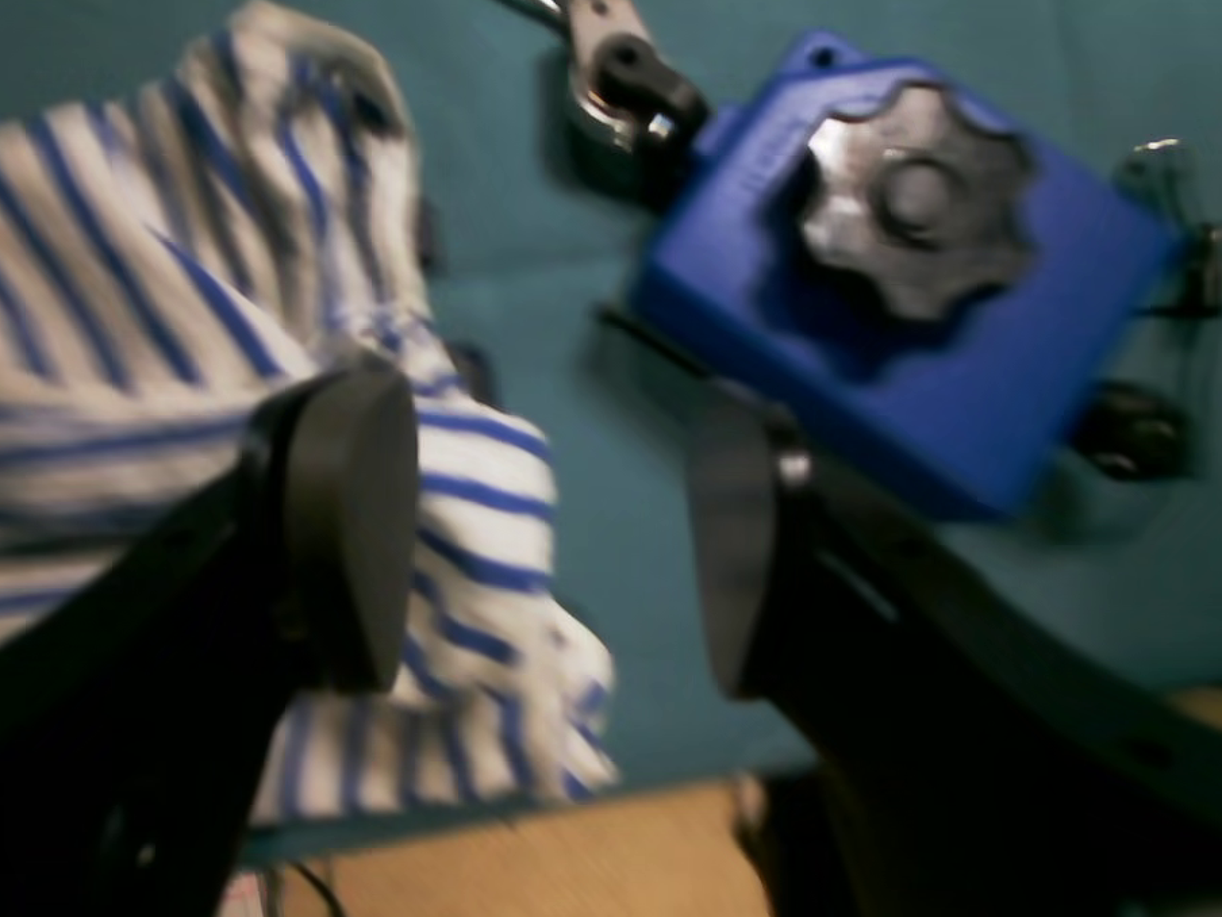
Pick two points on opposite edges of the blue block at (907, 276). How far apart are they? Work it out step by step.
Actual span ~ 12.8 cm
Opposite edges: (702, 139), (1087, 396)
Span in the image = sqrt((1087 - 702)**2 + (396 - 139)**2) = 463 px
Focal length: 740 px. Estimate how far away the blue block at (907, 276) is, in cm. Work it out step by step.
Depth = focal length * actual span / span in the image = 740 * 12.8 / 463 = 20.5 cm
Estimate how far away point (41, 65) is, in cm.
22.4
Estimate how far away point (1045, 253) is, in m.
0.205
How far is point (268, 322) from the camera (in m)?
0.213
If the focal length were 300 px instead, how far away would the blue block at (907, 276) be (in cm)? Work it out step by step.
Depth = focal length * actual span / span in the image = 300 * 12.8 / 463 = 8.3 cm
